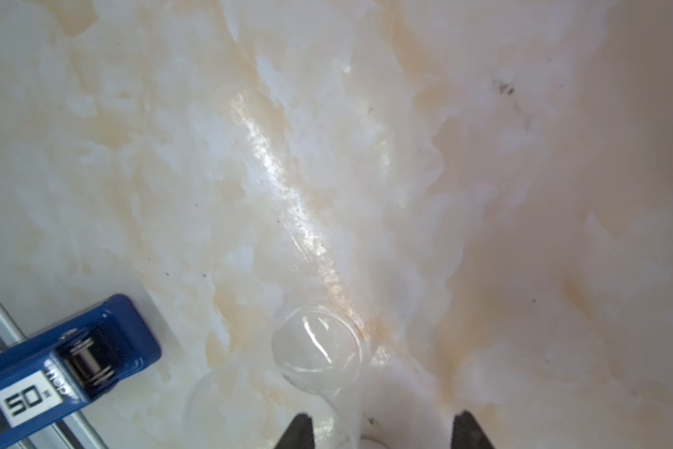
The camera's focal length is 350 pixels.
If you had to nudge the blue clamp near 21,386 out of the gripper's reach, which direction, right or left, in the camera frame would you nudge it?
left

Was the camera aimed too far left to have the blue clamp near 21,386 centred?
no

